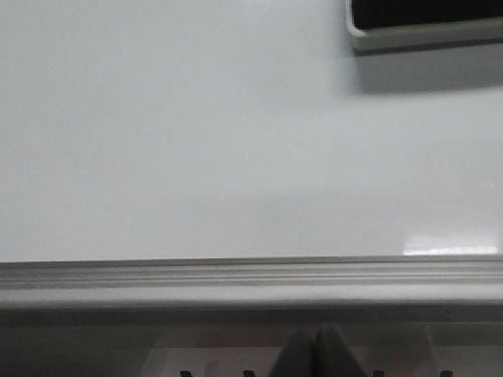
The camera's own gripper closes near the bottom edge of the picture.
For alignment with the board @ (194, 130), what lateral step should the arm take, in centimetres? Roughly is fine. left 5 centimetres
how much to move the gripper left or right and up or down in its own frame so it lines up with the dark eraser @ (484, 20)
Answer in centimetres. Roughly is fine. right 7 centimetres and up 8 centimetres
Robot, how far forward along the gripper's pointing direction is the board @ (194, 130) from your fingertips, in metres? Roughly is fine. approximately 0.12 metres
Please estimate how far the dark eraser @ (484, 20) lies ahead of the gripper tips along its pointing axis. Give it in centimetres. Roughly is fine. approximately 11 centimetres
